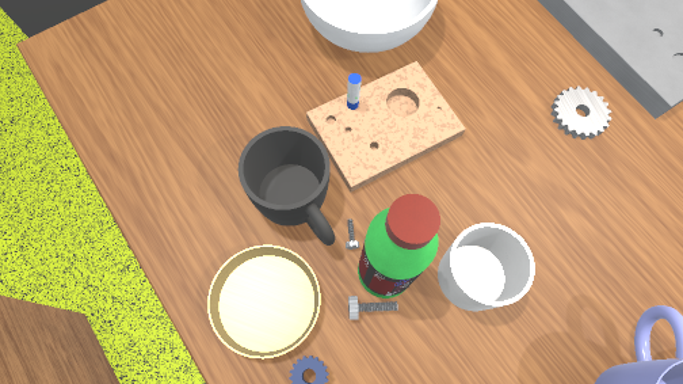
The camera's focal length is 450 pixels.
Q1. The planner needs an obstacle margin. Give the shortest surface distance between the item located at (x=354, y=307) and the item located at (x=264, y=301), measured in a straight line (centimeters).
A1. 2.3 cm

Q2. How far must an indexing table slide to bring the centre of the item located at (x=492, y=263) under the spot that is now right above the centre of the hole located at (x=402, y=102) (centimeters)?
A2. 17.5 cm

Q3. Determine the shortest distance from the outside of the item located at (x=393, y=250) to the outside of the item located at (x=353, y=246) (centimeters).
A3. 0.6 cm

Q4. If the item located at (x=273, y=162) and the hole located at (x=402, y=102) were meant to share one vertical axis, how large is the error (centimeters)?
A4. 13.9 cm

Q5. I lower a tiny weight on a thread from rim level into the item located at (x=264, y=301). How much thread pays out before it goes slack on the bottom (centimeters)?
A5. 1.5 cm

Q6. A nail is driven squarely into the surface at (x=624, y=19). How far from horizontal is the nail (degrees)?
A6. 90 deg

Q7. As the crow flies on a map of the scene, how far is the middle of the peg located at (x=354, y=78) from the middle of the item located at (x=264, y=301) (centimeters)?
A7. 20.0 cm

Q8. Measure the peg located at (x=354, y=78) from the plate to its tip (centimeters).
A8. 4.0 cm

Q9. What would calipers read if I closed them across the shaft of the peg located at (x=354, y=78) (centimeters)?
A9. 1.2 cm

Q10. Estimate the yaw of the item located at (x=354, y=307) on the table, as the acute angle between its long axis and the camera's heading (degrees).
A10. 84 deg

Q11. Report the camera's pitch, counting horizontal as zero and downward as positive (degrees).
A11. 68 deg

